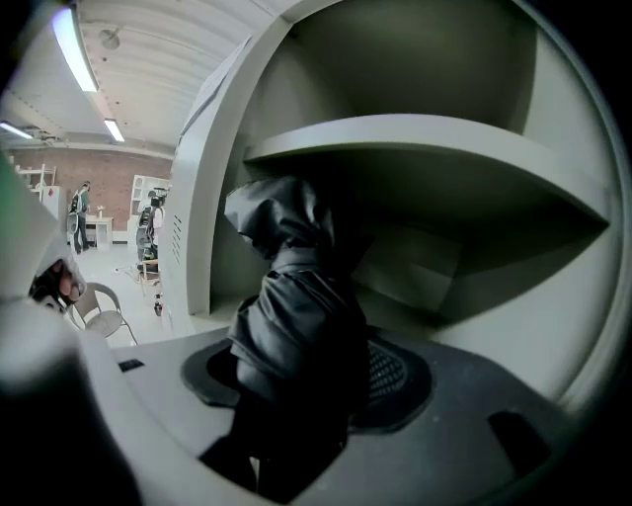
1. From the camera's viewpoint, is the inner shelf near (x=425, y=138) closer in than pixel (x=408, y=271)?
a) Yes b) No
a)
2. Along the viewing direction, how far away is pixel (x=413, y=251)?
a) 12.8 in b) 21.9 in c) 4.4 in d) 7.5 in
a)
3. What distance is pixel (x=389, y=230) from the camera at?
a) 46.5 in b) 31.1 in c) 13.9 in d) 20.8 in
c)
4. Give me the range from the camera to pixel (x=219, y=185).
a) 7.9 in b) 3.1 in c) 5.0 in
c)
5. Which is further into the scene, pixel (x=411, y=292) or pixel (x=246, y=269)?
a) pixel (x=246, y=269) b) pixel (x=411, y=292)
b)
